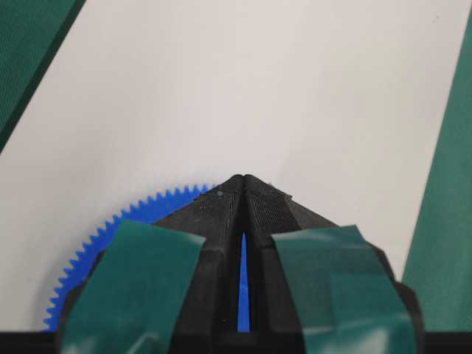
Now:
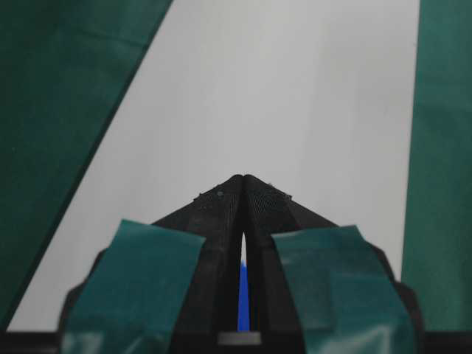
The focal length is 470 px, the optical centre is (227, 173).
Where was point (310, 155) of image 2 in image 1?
[345, 71]
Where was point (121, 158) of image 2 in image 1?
[112, 41]
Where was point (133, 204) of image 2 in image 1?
[123, 105]
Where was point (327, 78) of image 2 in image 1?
out of view
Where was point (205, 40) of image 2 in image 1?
out of view
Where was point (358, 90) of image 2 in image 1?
out of view
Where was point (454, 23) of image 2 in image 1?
out of view
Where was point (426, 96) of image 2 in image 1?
out of view
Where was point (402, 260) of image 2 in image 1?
[424, 213]
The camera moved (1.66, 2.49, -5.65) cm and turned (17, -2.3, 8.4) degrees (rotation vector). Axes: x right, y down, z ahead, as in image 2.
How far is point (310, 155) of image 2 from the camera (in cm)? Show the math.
Same point in image 1: (345, 71)
Lens distortion: small
Corrected for the turn = (345, 71) rotated by (-17, 2.3, -8.4) degrees = (356, 194)
Disparity in x = 356 - 310 = 46 px
Pixels from centre = 356 - 227 = 129 px
Depth = (focal length * move right - pixels from centre * move ahead) / disparity = (470 * 1.66 - 129 * (-5.65)) / 46 = (780.2 - (-728.85)) / 46 = 1509.05 / 46 = 32.8 cm
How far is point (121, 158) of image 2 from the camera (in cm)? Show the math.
Same point in image 1: (112, 41)
Lens distortion: small
Corrected for the turn = (112, 41) rotated by (-17, 2.3, -8.4) degrees = (128, 200)
Disparity in y = 200 - 158 = 42 px
Pixels from centre = 200 - 173 = 27 px
Depth = (focal length * move down - pixels from centre * move ahead) / disparity = (470 * 2.49 - 27 * (-5.65)) / 42 = (1170.3 - (-152.55)) / 42 = 1322.85 / 42 = 31.5 cm
